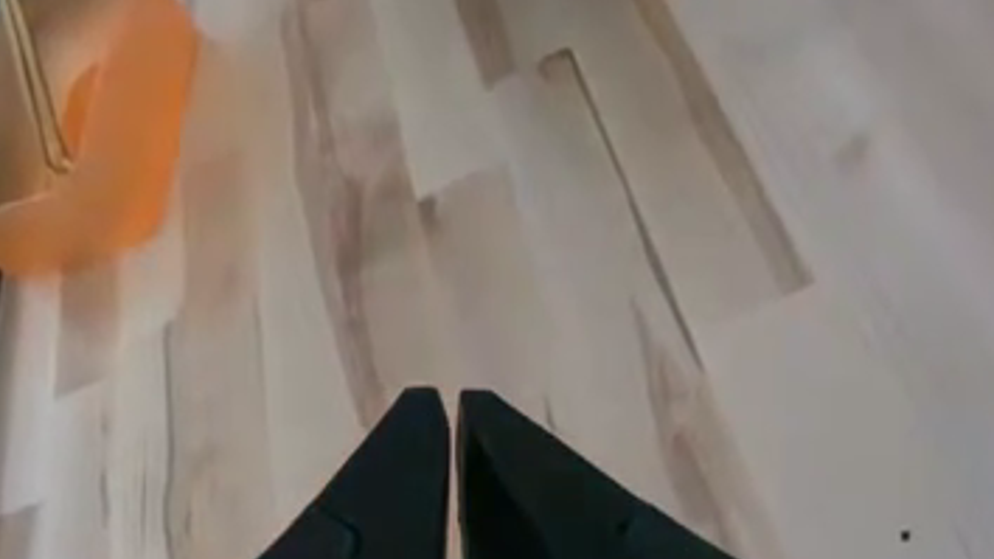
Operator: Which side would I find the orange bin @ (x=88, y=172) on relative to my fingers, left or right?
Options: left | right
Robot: left
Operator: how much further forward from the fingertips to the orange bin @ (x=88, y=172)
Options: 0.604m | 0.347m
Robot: 0.347m
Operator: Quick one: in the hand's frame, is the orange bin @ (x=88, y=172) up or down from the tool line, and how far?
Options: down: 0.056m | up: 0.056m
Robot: down: 0.056m
